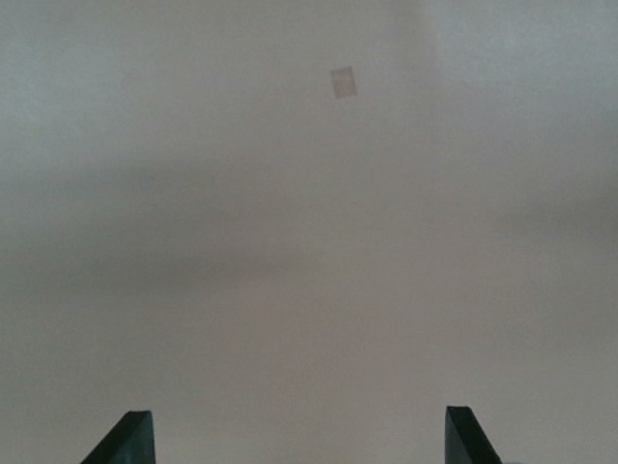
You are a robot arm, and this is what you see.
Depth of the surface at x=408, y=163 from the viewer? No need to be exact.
roughly 0.54 m
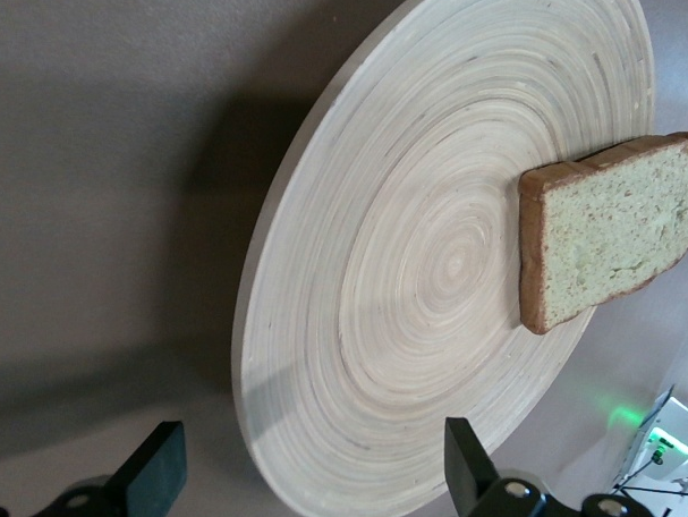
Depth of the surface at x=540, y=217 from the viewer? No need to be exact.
roughly 0.26 m
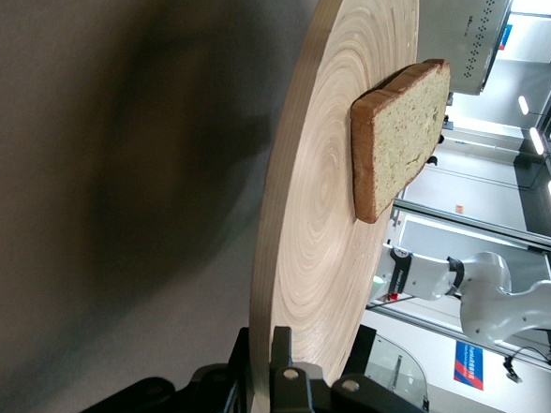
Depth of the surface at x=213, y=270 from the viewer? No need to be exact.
roughly 0.24 m
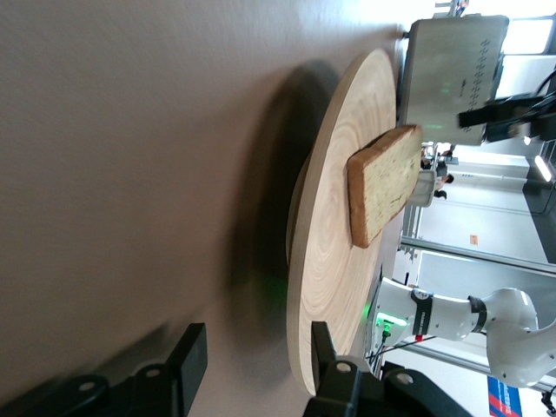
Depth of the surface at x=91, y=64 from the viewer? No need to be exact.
roughly 0.10 m
